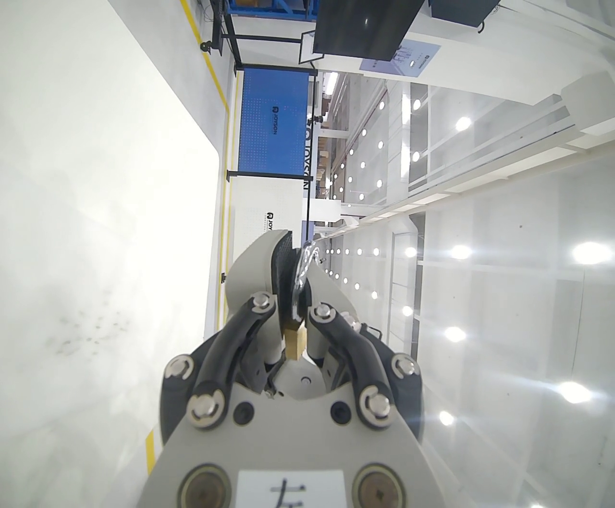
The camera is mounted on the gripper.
<question>which one is more distant the spot at pixel (503, 210) or the spot at pixel (326, 48)
Format: JSON</question>
<answer>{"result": "spot at pixel (503, 210)"}</answer>
<question>Tell me the distance from the viewpoint to the spot at pixel (504, 273). Answer in centimeters. Format: JSON</question>
<answer>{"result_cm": 547}</answer>
<question>Which object has the greater depth, the spot at pixel (538, 165) or the spot at pixel (438, 375)? Format: JSON</question>
<answer>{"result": "spot at pixel (438, 375)"}</answer>
<question>What's the distance from my viewpoint to the spot at pixel (502, 461) (centimeters)? Format: JSON</question>
<answer>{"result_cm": 478}</answer>
<question>Tell me the distance between the camera and the spot at pixel (486, 235). Answer in centimeters. Format: JSON</question>
<answer>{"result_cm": 600}</answer>
